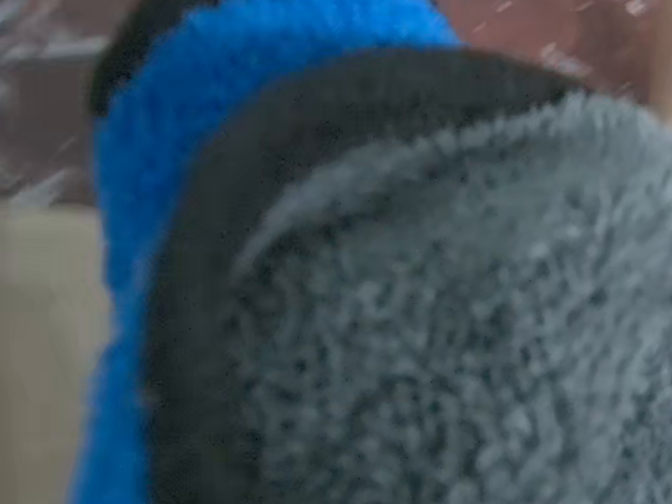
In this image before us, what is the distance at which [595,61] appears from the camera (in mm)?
277

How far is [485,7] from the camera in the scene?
10.80 inches

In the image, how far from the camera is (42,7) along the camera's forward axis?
247mm

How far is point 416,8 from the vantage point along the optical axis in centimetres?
7.5

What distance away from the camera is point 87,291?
226mm

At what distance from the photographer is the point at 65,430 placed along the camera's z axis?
0.214 meters

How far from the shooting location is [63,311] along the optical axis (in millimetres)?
223

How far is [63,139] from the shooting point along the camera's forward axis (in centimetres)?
23.7

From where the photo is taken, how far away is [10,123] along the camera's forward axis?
237mm
